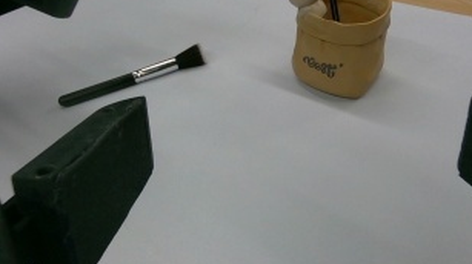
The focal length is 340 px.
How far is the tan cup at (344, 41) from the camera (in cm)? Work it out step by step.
True size ≈ 7.4 cm
Edges: (297, 34), (384, 48)
Apparent size = √((384 − 297)² + (48 − 34)²) = 88 px
Distance from the camera = focal length × true size / apparent size = 340 × 7.4 / 88 = 28.6 cm
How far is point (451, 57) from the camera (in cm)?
33.5
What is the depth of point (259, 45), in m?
0.382
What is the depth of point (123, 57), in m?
0.388
